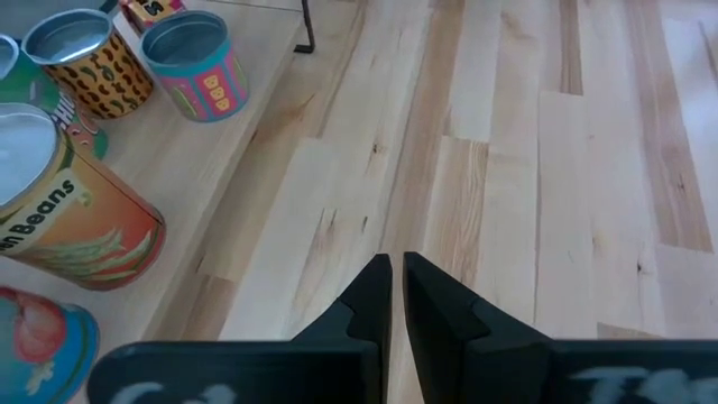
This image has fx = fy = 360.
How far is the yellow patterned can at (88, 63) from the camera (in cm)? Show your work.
True size ≈ 5.6 cm
Edge pixels: (69, 86), (117, 32)
Size in pixels = sqrt((117 - 69)^2 + (86 - 32)^2) = 72 px
Distance = focal length * true size / size in pixels = 360 * 5.6 / 72 = 28.0 cm
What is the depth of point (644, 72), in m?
0.373
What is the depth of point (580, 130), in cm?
34.0
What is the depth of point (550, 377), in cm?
3.7
